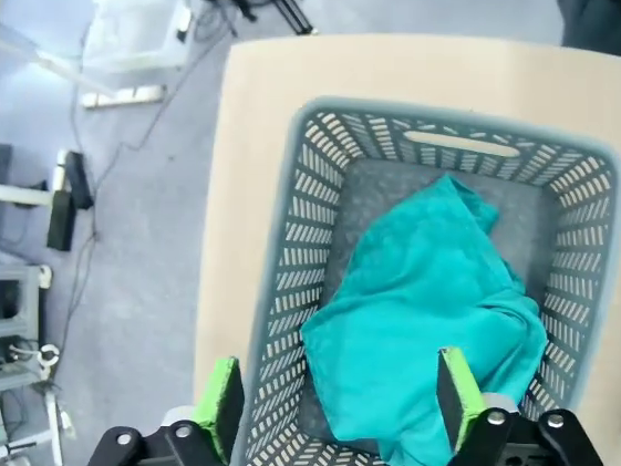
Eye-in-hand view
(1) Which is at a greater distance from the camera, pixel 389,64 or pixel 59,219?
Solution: Pixel 59,219.
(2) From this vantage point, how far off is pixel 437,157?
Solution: 0.31 m.
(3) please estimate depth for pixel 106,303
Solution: 1.55 m.
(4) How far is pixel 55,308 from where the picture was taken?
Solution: 1.66 m.
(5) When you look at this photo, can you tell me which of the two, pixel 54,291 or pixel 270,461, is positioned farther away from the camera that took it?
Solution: Pixel 54,291.
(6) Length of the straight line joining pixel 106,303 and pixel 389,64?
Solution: 1.59 m.
